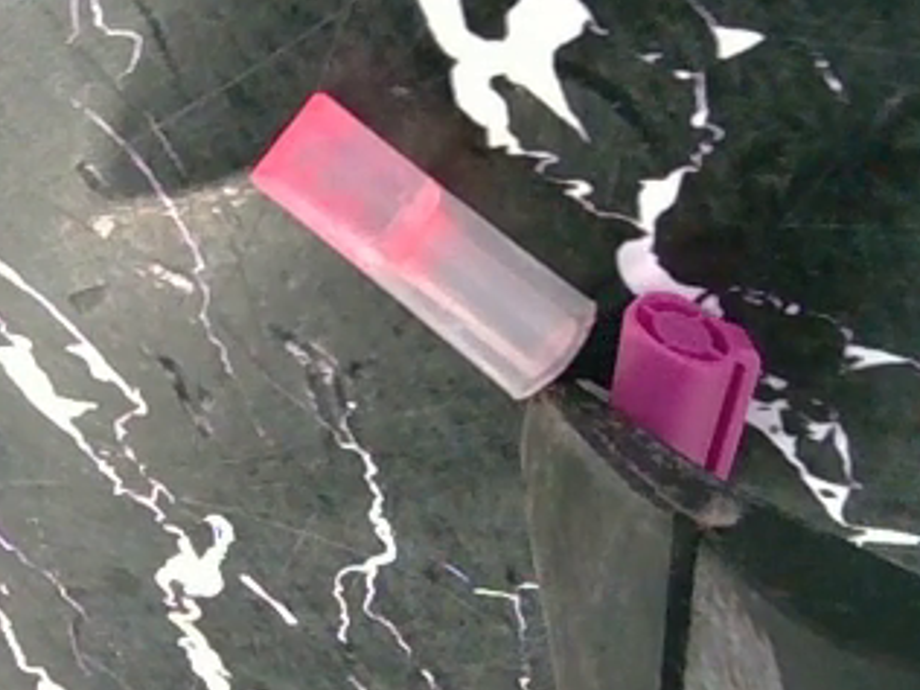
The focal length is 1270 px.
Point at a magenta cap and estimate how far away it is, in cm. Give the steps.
Location: (688, 362)
Edges: (621, 341), (748, 412)
Size in pixels = sqrt((748 - 621)^2 + (412 - 341)^2) = 145 px
Real size: about 1.5 cm
Distance from the camera = focal length * real size / size in pixels = 1270 * 1.5 / 145 = 13.1 cm
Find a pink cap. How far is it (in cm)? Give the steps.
Location: (484, 292)
Edges: (286, 131), (566, 360)
Size in pixels = sqrt((566 - 286)^2 + (360 - 131)^2) = 362 px
Real size: about 3.9 cm
Distance from the camera = focal length * real size / size in pixels = 1270 * 3.9 / 362 = 13.7 cm
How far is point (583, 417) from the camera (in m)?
0.126
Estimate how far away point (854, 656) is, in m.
0.066
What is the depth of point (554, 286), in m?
0.137
